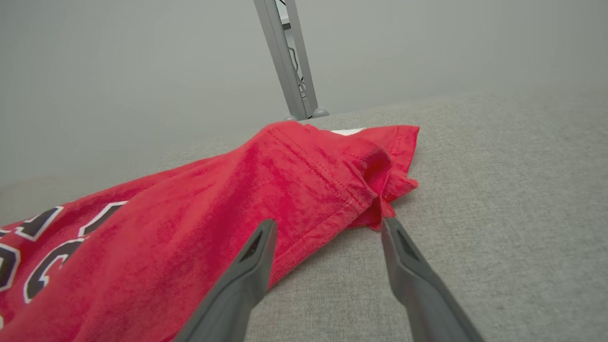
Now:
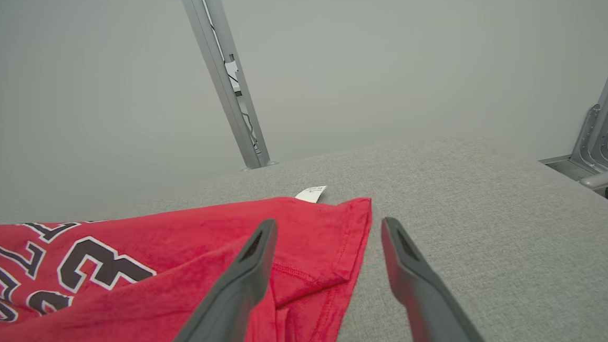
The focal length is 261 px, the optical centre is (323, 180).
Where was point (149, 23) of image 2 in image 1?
out of view
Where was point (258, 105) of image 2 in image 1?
[308, 36]
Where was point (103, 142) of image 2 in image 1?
[135, 78]
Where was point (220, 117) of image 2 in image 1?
[262, 51]
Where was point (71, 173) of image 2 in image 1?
[105, 112]
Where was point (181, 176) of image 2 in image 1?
[219, 121]
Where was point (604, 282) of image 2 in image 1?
out of view
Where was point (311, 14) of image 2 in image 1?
out of view
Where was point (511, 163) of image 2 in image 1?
out of view
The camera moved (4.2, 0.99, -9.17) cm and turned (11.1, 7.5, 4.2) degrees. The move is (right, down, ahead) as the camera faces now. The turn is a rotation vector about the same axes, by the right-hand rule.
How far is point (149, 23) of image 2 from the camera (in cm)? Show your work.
Match in image 1: out of view, so can't triangulate
Depth by eye ≈ 49.8 cm
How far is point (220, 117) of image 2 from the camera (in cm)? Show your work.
Match in image 1: (262, 51)
Lens distortion: small
With the camera's turn undone = (262, 51) rotated by (-11.1, -7.5, -4.2) degrees = (223, 111)
Disparity in y = 111 - 117 = -6 px, too small to triangulate
Depth by eye ≈ 61.1 cm
